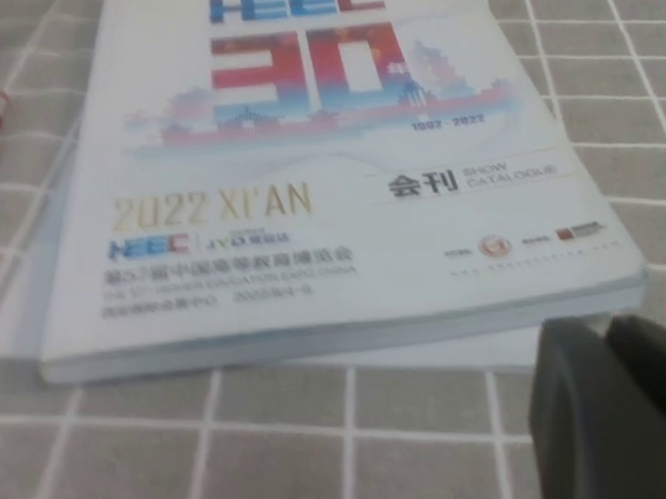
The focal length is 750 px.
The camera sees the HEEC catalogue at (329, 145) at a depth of 32.9 cm.
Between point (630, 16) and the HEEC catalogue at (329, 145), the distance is 21.7 cm.
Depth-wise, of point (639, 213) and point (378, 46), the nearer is point (639, 213).
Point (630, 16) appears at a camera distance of 43.3 cm.
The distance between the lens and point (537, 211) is 29.2 cm.
